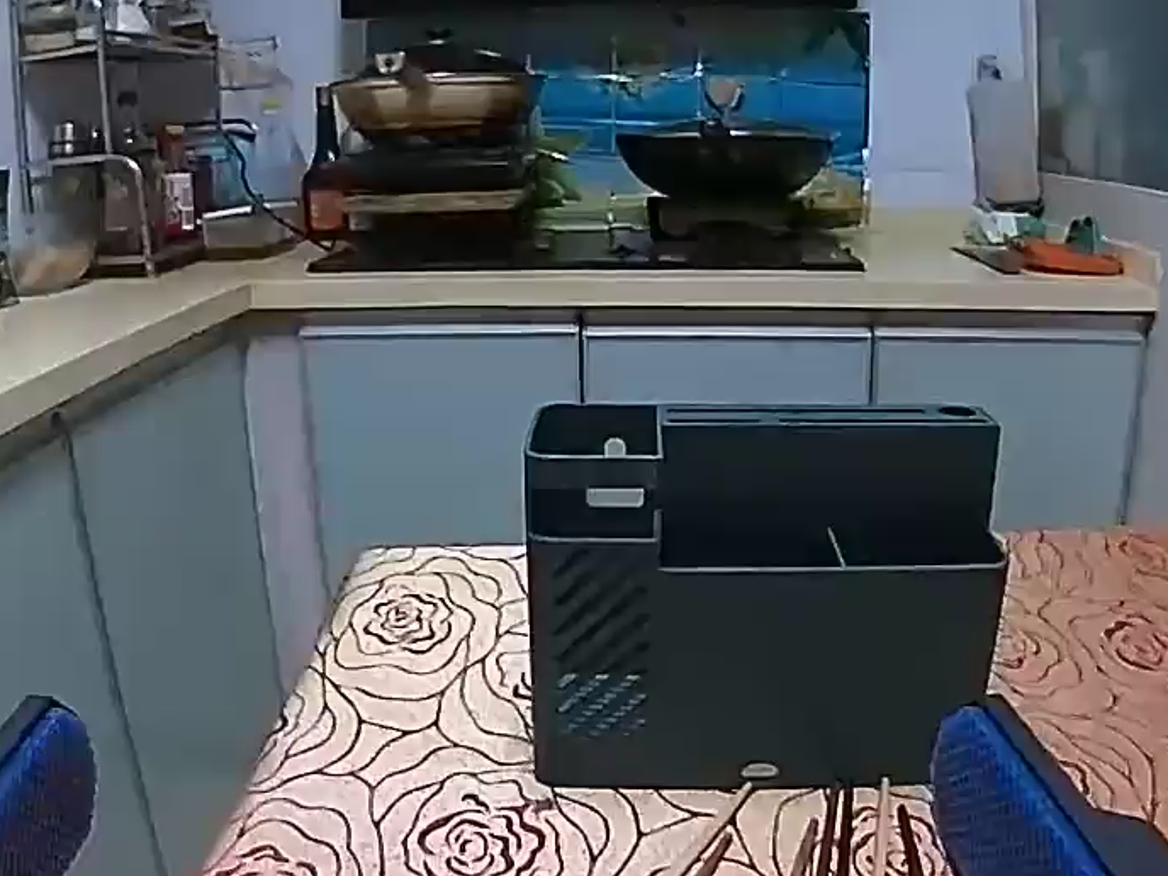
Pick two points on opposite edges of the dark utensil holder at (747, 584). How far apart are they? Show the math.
Actual span ≈ 16.1 cm
Edges: (765, 409), (765, 763)
Span in the image = 763 - 409 = 354 px
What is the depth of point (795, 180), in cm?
144.1
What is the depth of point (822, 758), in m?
0.448
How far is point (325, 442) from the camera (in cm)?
139.2
